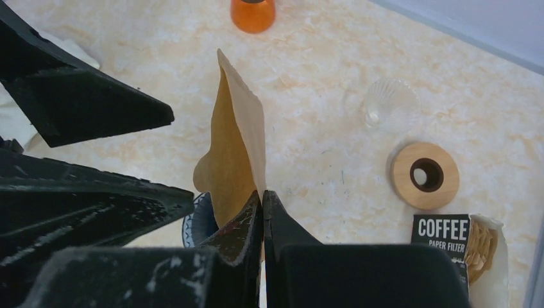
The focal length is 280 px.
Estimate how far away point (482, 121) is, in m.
0.540
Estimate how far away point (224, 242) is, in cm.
7.8
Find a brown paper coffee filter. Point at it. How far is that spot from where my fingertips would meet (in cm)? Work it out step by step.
Where the fingertips would meet: pixel (264, 194), depth ≈ 14.9 cm
Brown paper coffee filter: pixel (482, 244), depth ≈ 36.6 cm
Ahead = object depth − fingertip depth = 36.6 − 14.9 = 21.7 cm
Right of the fingertips ≈ 28.5 cm
Down from the fingertips ≈ 9.7 cm
Straight-line distance = √(ahead² + right² + down²) = √(21.7² + 28.5² + 9.7²) = 37.1 cm
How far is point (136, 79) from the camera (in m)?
0.519
